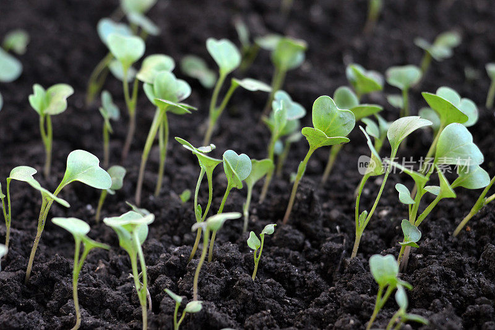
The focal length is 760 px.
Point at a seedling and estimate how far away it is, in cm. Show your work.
Position in the image: (378, 168)
Edges: (351, 257), (405, 117)
Size in the image = √((405 - 351)² + (257 - 117)²) = 150 px
Physical size ≈ 4.8 cm
Depth = focal length × physical size / size in the image = 760 × 4.8 / 150 = 24.3 cm
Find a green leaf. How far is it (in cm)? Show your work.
Position in the image: (33, 182)
Edges: (13, 168), (69, 207)
Size in the image = √((69 - 13)² + (207 - 168)²) = 68 px
Physical size ≈ 2.1 cm
Depth = focal length × physical size / size in the image = 760 × 2.1 / 68 = 23.5 cm
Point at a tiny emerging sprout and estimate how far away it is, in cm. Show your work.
Position in the image: (73, 173)
Edges: (26, 282), (93, 155)
Size in the image = √((93 - 26)² + (282 - 155)²) = 144 px
Physical size ≈ 4.6 cm
Depth = focal length × physical size / size in the image = 760 × 4.6 / 144 = 24.3 cm
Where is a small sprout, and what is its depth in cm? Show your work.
Position in the image: (165, 105)
Edges: (138, 204), (172, 74)
Size in the image = √((172 - 138)² + (204 - 74)²) = 134 px
Physical size ≈ 4.8 cm
Depth = focal length × physical size / size in the image = 760 × 4.8 / 134 = 27.2 cm
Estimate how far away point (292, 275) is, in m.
0.25
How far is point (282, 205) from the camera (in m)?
0.28
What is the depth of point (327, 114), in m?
0.24
